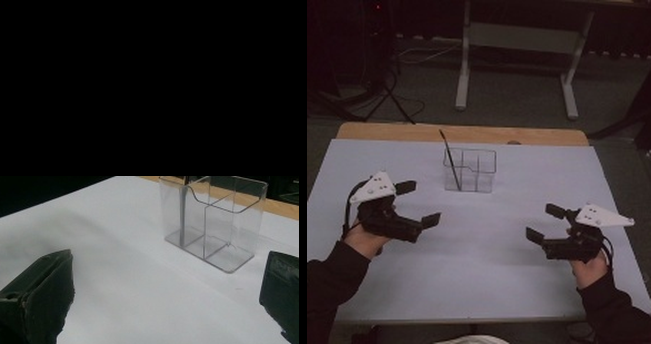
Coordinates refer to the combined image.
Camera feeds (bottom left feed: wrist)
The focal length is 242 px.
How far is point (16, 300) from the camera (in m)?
0.064
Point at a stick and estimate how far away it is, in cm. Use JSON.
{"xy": [184, 188], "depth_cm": 29.8}
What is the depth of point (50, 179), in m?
1.238
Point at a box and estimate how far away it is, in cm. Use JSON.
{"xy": [212, 216], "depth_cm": 28.1}
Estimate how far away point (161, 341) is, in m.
0.238
